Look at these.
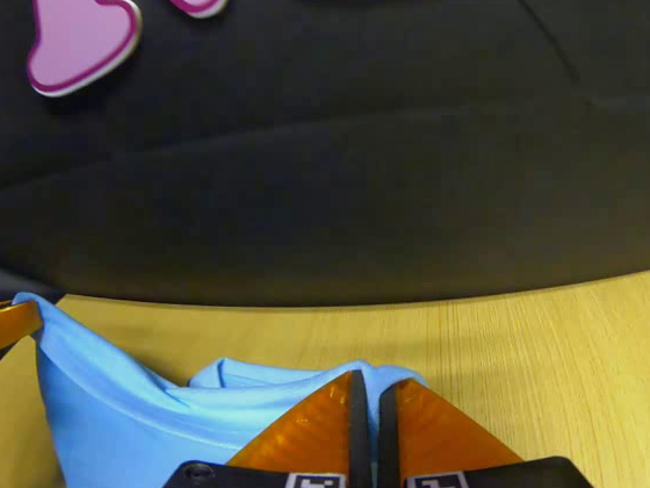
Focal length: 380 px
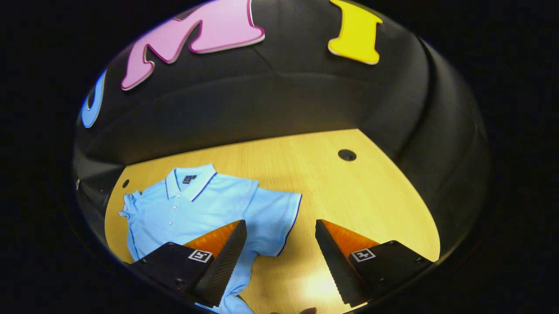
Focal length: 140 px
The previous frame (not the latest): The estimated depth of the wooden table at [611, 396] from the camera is 19.7 centimetres.
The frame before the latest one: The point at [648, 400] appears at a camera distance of 17.5 centimetres.
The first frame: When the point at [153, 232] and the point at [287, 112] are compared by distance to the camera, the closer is the point at [287, 112].
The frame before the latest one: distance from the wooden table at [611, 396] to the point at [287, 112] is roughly 32.8 centimetres
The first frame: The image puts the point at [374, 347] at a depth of 34.5 centimetres.
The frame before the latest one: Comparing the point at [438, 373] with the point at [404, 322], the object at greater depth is the point at [404, 322].
